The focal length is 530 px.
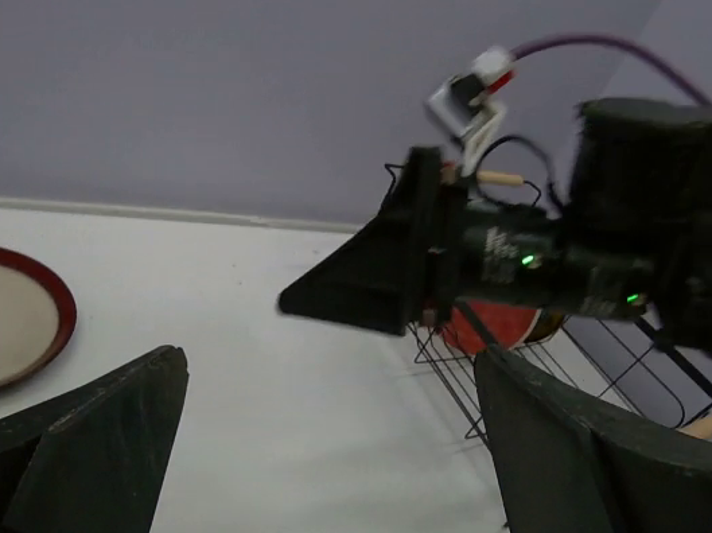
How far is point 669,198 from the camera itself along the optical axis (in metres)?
0.249

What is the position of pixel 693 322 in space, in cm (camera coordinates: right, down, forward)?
(16.5, 2.7, 25.5)

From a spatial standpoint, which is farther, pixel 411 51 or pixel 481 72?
pixel 411 51

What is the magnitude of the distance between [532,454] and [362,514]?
17.19 inches

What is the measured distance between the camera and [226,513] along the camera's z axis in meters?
0.443

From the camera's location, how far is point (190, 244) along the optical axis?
702 mm

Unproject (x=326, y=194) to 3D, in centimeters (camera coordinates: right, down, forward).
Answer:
(-4.9, -11.8, 88.2)

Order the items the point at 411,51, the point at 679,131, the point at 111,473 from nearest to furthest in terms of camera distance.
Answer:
the point at 111,473
the point at 679,131
the point at 411,51

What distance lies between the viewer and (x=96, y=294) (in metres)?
0.576

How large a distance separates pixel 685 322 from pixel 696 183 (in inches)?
2.63

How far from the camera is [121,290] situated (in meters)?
0.594

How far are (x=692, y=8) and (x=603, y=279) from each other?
0.808 m

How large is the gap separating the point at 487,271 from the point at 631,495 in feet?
0.714

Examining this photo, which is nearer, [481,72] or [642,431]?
[642,431]

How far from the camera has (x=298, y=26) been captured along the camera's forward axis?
683 millimetres

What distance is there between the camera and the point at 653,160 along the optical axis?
0.241 m

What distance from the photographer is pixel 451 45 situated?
793 millimetres

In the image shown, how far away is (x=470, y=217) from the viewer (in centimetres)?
28.4

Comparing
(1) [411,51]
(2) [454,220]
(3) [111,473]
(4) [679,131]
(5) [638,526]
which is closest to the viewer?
(5) [638,526]

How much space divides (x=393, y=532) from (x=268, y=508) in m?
0.125

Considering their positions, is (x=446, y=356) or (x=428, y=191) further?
(x=446, y=356)

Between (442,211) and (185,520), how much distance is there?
339 mm

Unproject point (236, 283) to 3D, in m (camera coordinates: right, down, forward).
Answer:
(-0.154, 0.022, 0.677)
